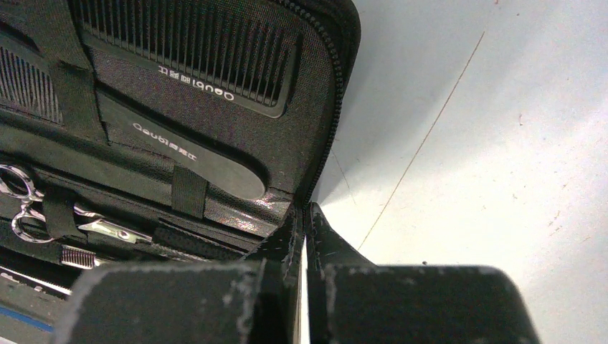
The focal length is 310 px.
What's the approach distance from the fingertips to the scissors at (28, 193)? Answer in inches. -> About 0.7 in
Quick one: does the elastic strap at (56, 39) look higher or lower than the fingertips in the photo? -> Higher
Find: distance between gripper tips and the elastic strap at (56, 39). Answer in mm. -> About 121 mm
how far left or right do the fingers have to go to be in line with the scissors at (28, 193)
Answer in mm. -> Left by 156 mm
